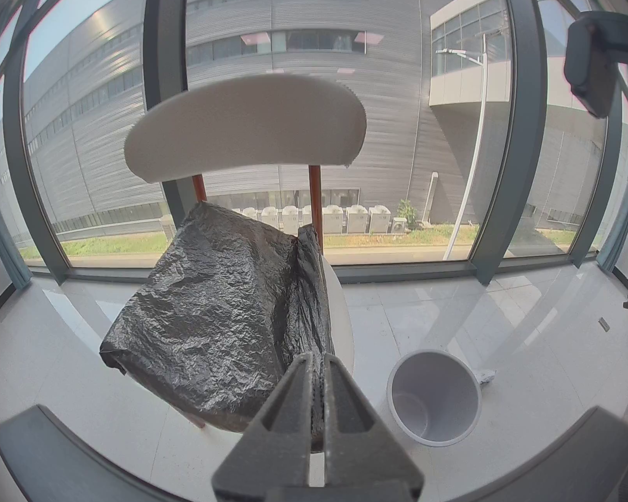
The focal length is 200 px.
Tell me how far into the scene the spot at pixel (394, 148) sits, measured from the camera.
74.0 centimeters
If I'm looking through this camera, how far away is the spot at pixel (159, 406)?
45.8 centimeters
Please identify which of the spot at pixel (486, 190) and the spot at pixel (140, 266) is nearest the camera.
the spot at pixel (486, 190)
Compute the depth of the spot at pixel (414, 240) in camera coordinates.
97.2 centimeters
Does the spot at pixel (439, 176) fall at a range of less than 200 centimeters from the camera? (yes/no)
yes
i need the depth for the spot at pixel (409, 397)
51.7 centimeters
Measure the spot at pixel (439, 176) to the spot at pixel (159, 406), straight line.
142.7 centimeters
